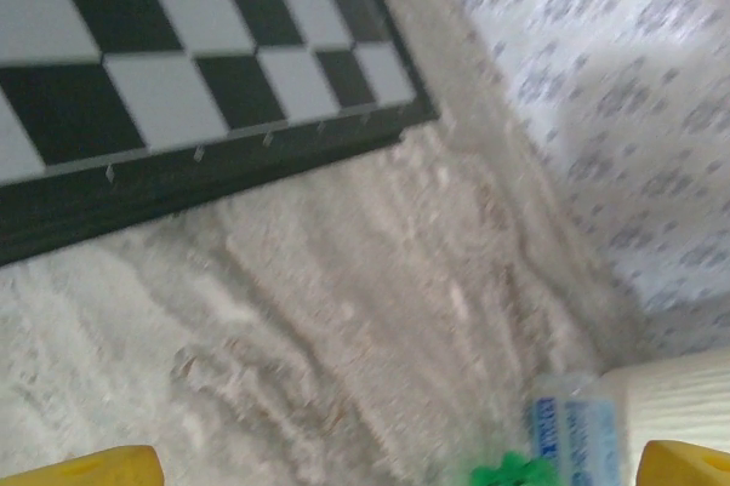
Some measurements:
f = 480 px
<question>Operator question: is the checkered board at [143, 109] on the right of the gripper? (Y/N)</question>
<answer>N</answer>
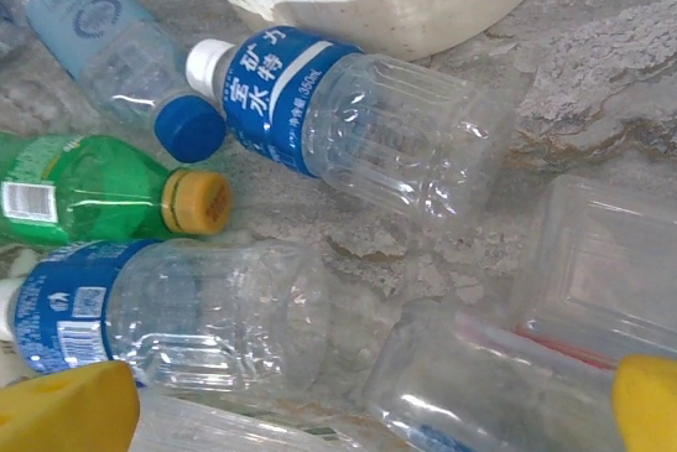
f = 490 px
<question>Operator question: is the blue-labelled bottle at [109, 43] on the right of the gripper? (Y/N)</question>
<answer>N</answer>
